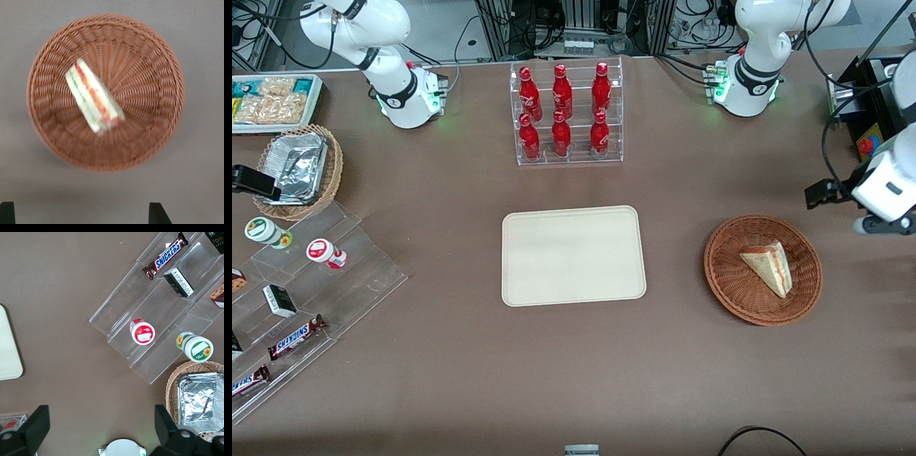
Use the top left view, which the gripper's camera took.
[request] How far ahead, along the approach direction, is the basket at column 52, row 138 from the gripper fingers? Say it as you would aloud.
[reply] twelve inches
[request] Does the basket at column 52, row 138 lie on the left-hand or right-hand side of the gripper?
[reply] left
